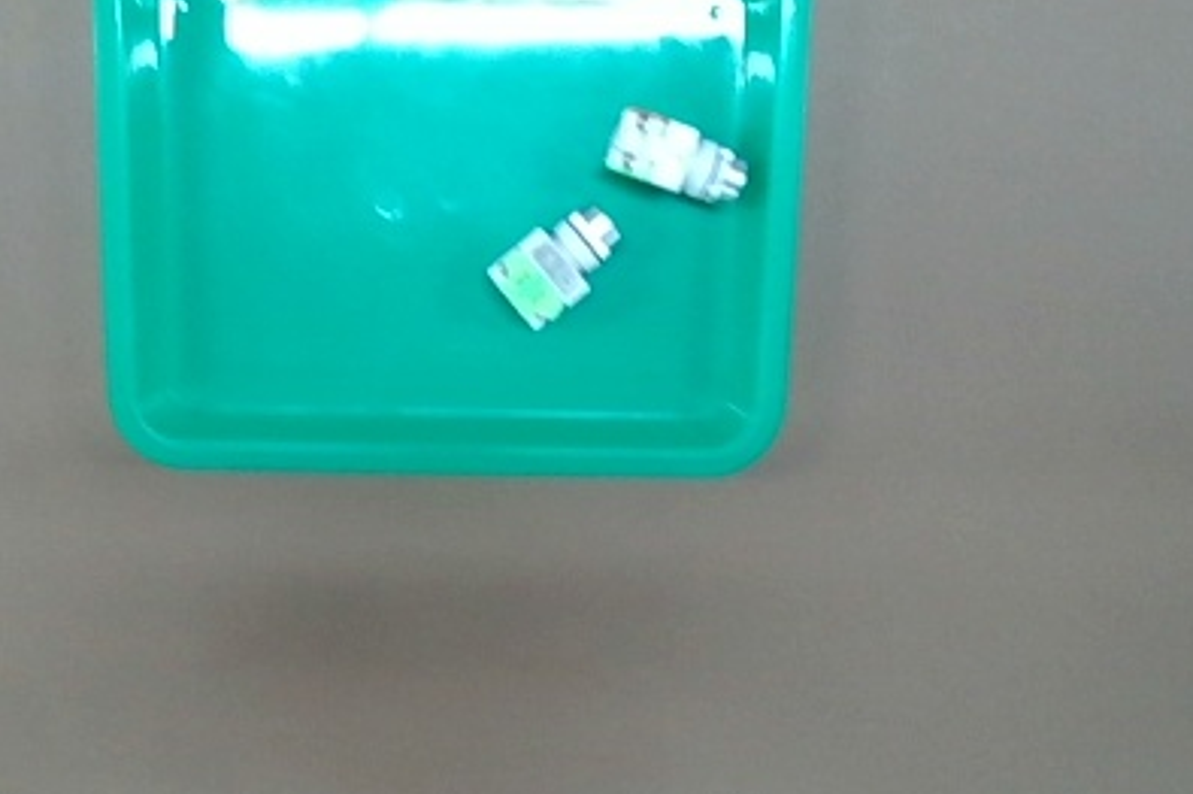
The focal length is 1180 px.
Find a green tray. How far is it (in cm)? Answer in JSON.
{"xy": [349, 104], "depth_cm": 57.7}
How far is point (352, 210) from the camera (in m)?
0.586
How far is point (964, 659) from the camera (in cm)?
62.7
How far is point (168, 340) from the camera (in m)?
0.595
